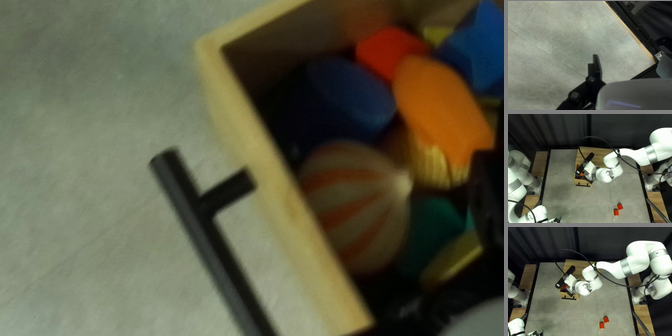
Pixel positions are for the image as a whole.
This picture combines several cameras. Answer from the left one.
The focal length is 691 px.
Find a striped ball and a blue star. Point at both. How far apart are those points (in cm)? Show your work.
Striped ball: at (354, 206), depth ≈ 27.0 cm
Blue star: at (491, 50), depth ≈ 31.4 cm
Difference across the image ≈ 9.2 cm
Depth difference = 31.4 − 27.0 = 4.4 cm
Straight-line distance = √(difference across the image² + depth difference²) = √(9.2² + 4.4²) = 10.2 cm
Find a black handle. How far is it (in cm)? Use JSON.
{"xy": [232, 284], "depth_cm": 26.2}
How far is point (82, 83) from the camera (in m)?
0.353
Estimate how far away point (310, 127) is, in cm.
29.5
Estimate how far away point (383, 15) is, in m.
0.298
